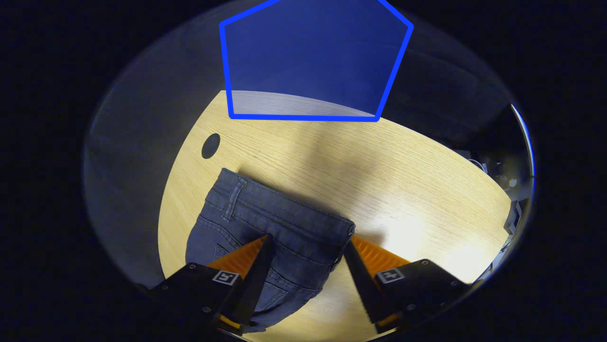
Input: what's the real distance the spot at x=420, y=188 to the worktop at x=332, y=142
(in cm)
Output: About 12.7 cm
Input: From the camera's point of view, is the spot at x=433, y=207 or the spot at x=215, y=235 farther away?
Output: The spot at x=215, y=235
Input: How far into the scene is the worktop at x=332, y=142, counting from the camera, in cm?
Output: About 18.4 cm
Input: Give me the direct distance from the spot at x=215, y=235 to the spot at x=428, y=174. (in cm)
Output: About 27.3 cm
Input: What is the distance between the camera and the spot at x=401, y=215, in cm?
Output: About 13.9 cm
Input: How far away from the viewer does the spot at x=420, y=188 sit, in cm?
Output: About 14.0 cm
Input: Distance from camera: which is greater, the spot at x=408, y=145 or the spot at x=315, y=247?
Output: The spot at x=408, y=145
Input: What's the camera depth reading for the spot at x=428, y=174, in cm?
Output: About 14.0 cm
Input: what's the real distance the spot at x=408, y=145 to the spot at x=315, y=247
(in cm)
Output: About 17.0 cm
